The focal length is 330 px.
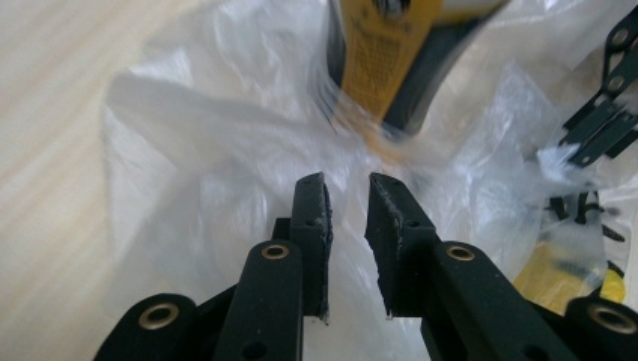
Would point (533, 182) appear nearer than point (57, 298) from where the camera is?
No

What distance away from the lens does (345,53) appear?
4.59 inches

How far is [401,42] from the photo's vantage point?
99 mm

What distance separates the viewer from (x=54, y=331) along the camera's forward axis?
14.8 centimetres

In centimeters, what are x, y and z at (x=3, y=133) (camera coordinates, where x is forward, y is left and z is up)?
(18.5, 18.0, 2.7)

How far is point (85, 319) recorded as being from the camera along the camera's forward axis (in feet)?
0.496

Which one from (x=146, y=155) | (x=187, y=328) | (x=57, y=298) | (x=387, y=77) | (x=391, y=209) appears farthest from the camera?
(x=146, y=155)

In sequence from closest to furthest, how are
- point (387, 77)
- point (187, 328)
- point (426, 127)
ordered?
point (187, 328) < point (387, 77) < point (426, 127)

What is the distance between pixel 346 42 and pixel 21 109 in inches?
7.97

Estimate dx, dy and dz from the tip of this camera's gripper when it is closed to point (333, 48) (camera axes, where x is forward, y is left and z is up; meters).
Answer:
(0.009, 0.004, 0.057)

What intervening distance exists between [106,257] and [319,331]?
0.370ft

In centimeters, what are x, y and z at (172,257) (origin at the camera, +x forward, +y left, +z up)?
(16.6, 7.5, -3.9)

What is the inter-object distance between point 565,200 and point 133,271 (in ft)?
0.766

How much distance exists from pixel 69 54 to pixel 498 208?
0.929 feet

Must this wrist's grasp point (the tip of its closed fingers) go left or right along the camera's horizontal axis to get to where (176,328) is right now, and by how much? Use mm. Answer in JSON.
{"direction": "left", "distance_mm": 33}

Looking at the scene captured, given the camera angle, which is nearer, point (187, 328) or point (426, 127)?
point (187, 328)

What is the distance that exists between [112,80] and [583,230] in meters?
0.288

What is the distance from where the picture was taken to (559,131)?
196 millimetres

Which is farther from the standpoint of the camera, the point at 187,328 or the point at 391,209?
the point at 391,209

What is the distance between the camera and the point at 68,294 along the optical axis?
155 millimetres

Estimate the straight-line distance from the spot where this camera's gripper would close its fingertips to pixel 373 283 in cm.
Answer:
7.2

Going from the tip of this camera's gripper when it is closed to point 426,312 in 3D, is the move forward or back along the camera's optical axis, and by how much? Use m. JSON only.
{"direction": "back", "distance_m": 0.037}

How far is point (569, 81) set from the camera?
0.231m

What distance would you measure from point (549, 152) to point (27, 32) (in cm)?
33.7

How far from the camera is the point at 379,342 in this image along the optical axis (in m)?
0.157

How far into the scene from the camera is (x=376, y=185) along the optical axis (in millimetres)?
101

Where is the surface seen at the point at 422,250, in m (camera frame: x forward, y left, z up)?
(0.077, -0.024, -0.017)
